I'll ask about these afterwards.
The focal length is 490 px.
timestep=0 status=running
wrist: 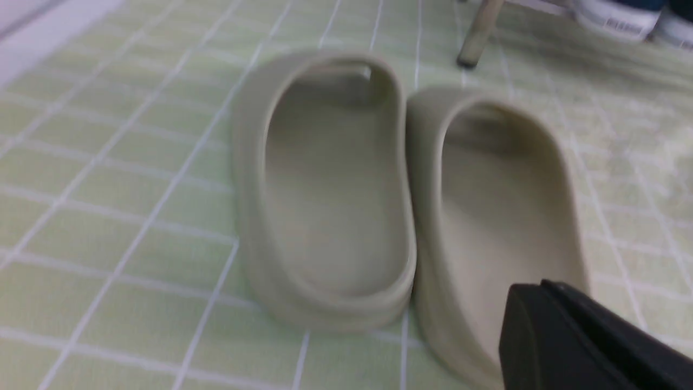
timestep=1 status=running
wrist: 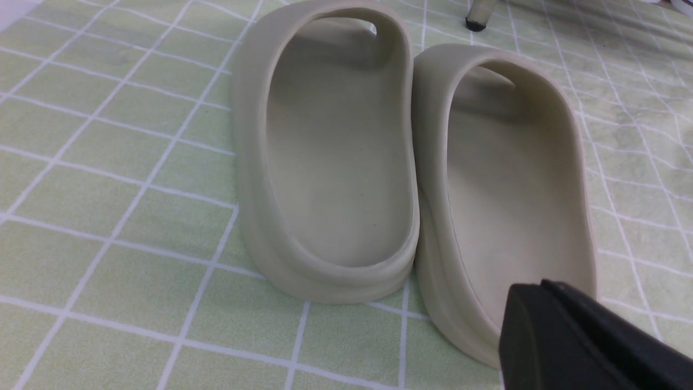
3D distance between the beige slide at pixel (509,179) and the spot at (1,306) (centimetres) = 27
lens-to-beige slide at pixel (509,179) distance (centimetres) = 30
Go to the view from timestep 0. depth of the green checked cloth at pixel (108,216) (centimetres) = 26
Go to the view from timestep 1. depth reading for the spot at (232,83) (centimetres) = 32
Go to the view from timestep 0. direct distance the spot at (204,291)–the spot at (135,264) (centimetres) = 4
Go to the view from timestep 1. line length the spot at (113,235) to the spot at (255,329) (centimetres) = 8
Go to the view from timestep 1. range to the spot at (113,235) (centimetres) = 23
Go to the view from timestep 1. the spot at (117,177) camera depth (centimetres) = 25
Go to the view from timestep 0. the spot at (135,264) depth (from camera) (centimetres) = 24
